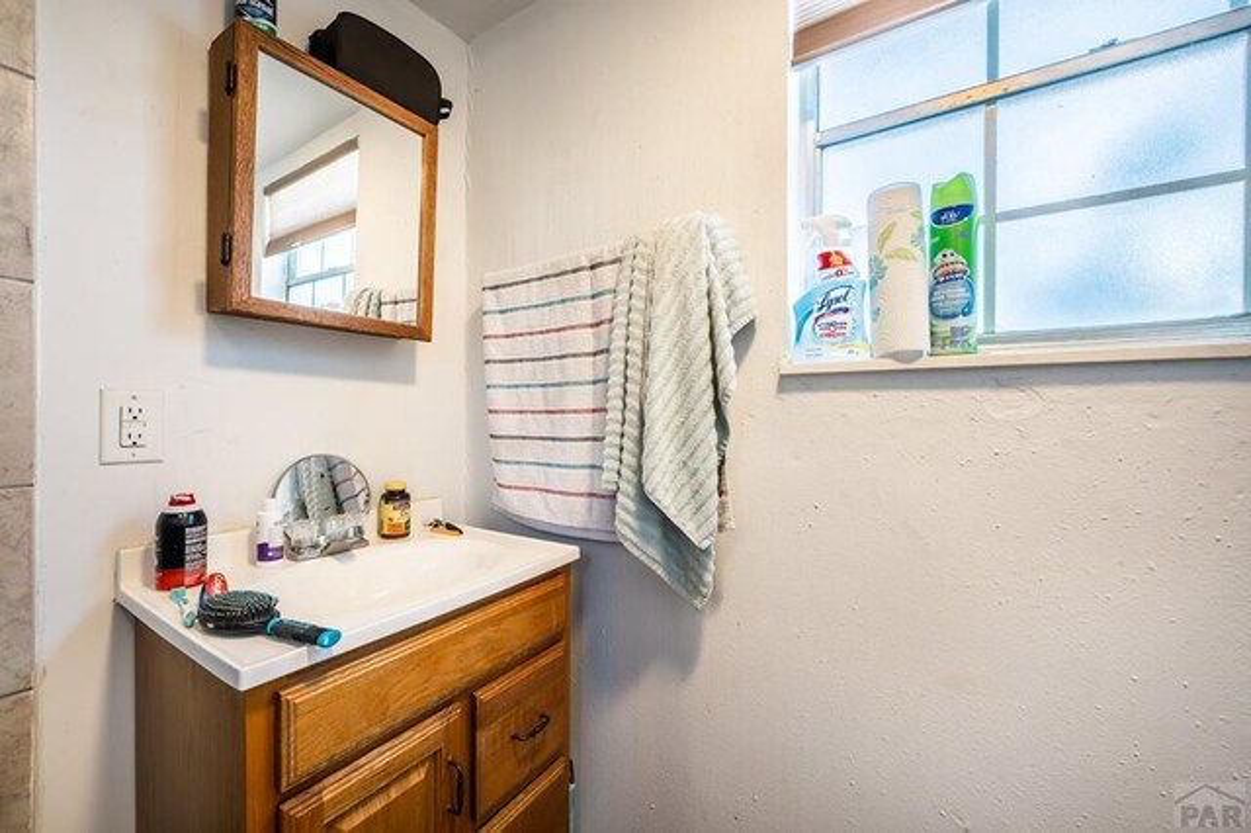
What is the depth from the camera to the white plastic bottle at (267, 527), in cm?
90.3
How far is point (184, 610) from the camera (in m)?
0.714
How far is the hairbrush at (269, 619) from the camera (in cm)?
62.2
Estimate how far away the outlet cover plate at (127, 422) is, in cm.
80.9
